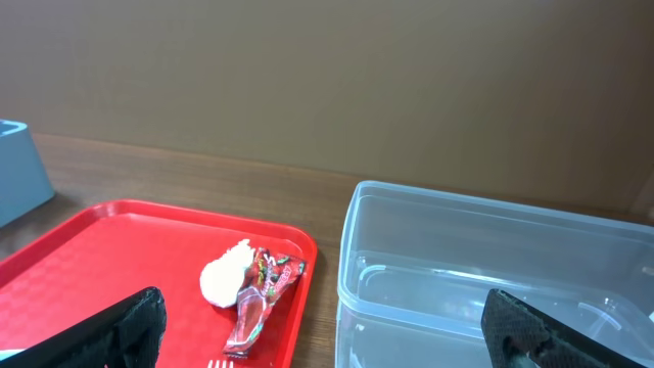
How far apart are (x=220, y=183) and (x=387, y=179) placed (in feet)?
0.969

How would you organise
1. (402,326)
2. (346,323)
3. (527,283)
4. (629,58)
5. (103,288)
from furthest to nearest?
1. (629,58)
2. (527,283)
3. (103,288)
4. (346,323)
5. (402,326)

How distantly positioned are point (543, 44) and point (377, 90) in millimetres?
248

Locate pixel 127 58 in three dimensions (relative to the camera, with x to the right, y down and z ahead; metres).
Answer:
(-0.340, -0.214, 0.568)

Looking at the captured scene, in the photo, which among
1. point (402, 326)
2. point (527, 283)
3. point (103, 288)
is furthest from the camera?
point (527, 283)

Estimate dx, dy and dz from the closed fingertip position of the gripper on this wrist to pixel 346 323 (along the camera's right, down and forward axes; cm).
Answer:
(1.6, 6.2, 13.4)

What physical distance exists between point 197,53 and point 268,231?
0.336m

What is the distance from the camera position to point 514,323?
0.079 m

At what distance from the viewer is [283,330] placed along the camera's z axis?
30.1cm

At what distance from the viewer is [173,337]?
0.935ft

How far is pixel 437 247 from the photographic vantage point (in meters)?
0.382

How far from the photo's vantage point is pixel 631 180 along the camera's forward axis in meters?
0.560

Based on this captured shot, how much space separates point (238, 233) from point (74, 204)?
9.46 inches

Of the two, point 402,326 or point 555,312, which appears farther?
point 555,312

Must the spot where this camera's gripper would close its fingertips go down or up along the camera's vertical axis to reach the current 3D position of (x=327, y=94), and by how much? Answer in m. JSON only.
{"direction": "up", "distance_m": 0.182}

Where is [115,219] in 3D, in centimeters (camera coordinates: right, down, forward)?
(-27.1, 4.8, 43.0)

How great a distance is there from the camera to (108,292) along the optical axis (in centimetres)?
32.3

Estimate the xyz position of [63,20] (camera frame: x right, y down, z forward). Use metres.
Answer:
(-0.436, -0.272, 0.551)

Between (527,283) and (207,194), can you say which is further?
(207,194)

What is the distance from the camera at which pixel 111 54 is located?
1.861 feet

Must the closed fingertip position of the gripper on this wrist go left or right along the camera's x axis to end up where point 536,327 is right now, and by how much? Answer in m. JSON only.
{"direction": "right", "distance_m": 0.047}

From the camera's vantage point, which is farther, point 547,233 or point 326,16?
point 326,16

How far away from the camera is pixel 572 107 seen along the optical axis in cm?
51.8

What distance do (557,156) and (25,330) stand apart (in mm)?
726

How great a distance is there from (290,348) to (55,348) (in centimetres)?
24.4

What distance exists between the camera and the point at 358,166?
608 mm

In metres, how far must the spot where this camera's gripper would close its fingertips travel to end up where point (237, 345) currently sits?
0.212
